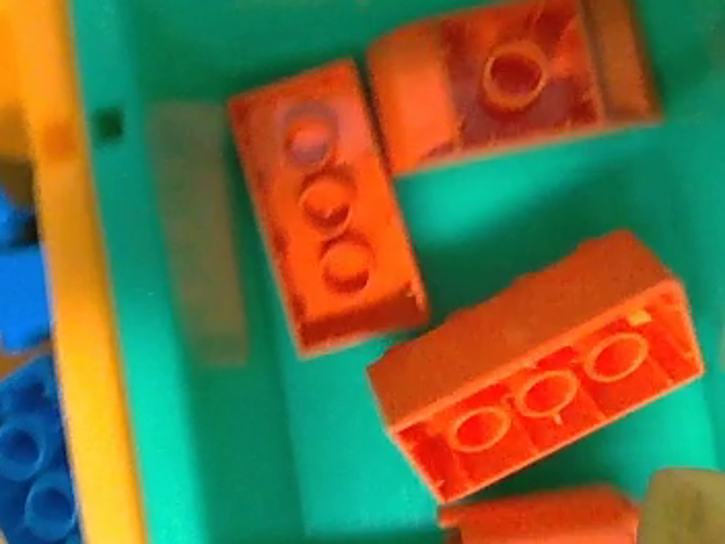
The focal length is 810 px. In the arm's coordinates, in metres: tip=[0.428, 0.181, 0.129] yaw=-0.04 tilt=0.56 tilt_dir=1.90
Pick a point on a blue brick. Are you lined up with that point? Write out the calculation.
Blue brick: at (5, 437)
Where the gripper would land: (372, 383)
Error right in the image ≈ -0.086 m
Error up in the image ≈ -0.011 m
Image right, in the arm's axes = (cos(yaw), sin(yaw)) = (cos(-0.04), sin(-0.04)) = (0.999, -0.040)
Image up, in the arm's axes = (-sin(yaw), cos(yaw)) = (0.040, 0.999)
Move = error right · image right + error up · image up = -0.086 · (0.999, -0.040) + (-0.011) · (0.040, 0.999) = (-0.086, -0.008) m
Goal = tip + move = (0.428, 0.181) + (-0.086, -0.008) = (0.342, 0.173) m
Distance to move = √((-0.086)² + (-0.008)²) = 0.086 m
Lined up (within 0.02 m)? 0.086 ≥ 0.02, so no
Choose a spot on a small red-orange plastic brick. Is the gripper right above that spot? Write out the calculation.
Small red-orange plastic brick: at (301, 128)
Where the gripper would land: (372, 383)
Error right in the image ≈ -0.012 m
Error up in the image ≈ 0.062 m
Image right, in the arm's axes = (cos(yaw), sin(yaw)) = (cos(-0.04), sin(-0.04)) = (0.999, -0.040)
Image up, in the arm's axes = (-sin(yaw), cos(yaw)) = (0.040, 0.999)
Move = error right · image right + error up · image up = -0.012 · (0.999, -0.040) + 0.062 · (0.040, 0.999) = (-0.010, 0.062) m
Goal = tip + move = (0.428, 0.181) + (-0.010, 0.062) = (0.418, 0.243) m
Distance to move = √((-0.010)² + 0.062²) = 0.063 m
Lined up (within 0.02 m)? 0.063 ≥ 0.02, so no
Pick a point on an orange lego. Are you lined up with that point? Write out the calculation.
Orange lego: at (540, 66)
Where the gripper would land: (372, 383)
Error right in the image ≈ 0.041 m
Error up in the image ≈ 0.071 m
Image right, in the arm's axes = (cos(yaw), sin(yaw)) = (cos(-0.04), sin(-0.04)) = (0.999, -0.040)
Image up, in the arm's axes = (-sin(yaw), cos(yaw)) = (0.040, 0.999)
Move = error right · image right + error up · image up = 0.041 · (0.999, -0.040) + 0.071 · (0.040, 0.999) = (0.044, 0.069) m
Goal = tip + move = (0.428, 0.181) + (0.044, 0.069) = (0.472, 0.250) m
Distance to move = √(0.044² + 0.069²) = 0.082 m
Lined up (within 0.02 m)? 0.082 ≥ 0.02, so no
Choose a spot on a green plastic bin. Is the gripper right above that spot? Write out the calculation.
Green plastic bin: at (293, 530)
Where the gripper would land: (372, 383)
Error right in the image ≈ -0.018 m
Error up in the image ≈ -0.033 m
Image right, in the arm's axes = (cos(yaw), sin(yaw)) = (cos(-0.04), sin(-0.04)) = (0.999, -0.040)
Image up, in the arm's axes = (-sin(yaw), cos(yaw)) = (0.040, 0.999)
Move = error right · image right + error up · image up = -0.018 · (0.999, -0.040) + (-0.033) · (0.040, 0.999) = (-0.019, -0.032) m
Goal = tip + move = (0.428, 0.181) + (-0.019, -0.032) = (0.409, 0.149) m
Distance to move = √((-0.019)² + (-0.032)²) = 0.037 m
Lined up (within 0.02 m)? 0.037 ≥ 0.02, so no
